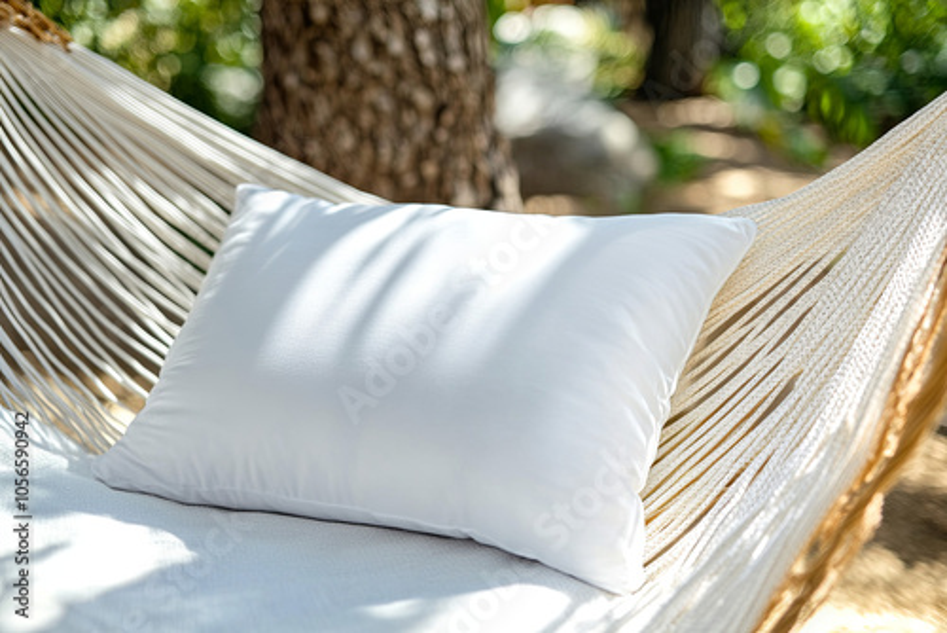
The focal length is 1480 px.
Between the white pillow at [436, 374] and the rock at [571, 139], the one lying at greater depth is the rock.
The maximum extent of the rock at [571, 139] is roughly 0.50m.
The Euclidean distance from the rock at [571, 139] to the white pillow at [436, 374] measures 2.55m.
